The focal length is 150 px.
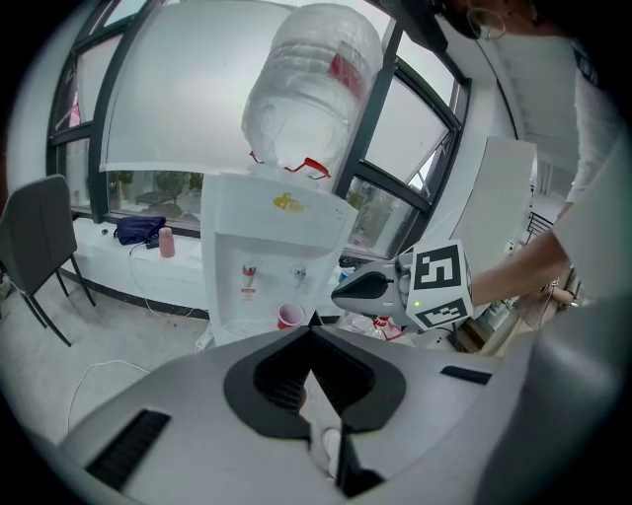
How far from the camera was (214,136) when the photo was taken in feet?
1.92

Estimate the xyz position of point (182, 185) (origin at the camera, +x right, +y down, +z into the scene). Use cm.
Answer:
(-80.2, -40.6, 67.8)

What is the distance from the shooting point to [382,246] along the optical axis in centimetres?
139.5

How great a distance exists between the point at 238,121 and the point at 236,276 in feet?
2.70

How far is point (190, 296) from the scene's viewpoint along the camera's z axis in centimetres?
64.4

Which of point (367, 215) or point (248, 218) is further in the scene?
point (367, 215)

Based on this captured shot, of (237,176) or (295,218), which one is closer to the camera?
(237,176)

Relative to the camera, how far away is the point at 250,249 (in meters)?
0.30

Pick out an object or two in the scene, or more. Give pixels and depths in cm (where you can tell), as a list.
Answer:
- white water dispenser (267,256)
- window ledge (118,252)
- big clear bottle (311,84)
- red cup (289,317): 40.2 cm

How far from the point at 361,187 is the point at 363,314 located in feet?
3.32

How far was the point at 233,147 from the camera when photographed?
2.128 ft

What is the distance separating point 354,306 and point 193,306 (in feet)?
2.98

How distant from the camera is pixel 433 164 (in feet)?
3.47

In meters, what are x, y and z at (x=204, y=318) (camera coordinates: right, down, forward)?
(-0.660, 0.393, 0.734)

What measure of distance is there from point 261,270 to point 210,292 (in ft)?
0.41

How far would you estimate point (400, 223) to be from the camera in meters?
1.30

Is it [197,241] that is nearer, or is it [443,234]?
[197,241]

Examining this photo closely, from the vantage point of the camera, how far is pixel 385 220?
4.060 ft
